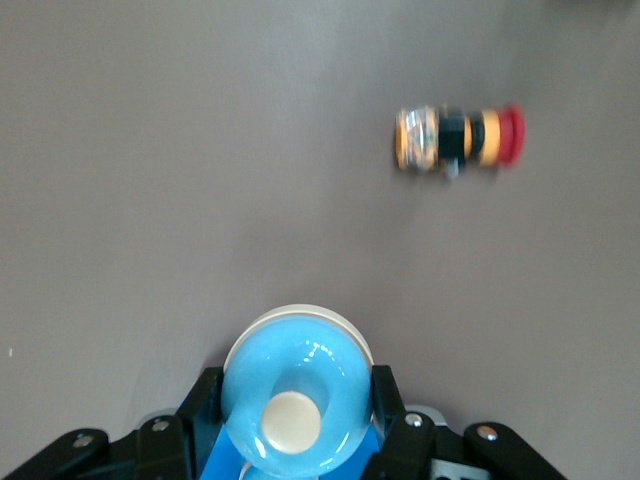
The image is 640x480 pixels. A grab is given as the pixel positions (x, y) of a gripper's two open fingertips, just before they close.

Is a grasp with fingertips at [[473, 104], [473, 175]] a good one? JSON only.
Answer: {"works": true}

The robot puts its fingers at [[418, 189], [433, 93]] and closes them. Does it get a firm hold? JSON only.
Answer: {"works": true}

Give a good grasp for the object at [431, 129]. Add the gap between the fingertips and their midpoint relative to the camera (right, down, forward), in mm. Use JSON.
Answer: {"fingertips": [[448, 186], [453, 101]], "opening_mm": 57, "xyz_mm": [89, -66, 265]}

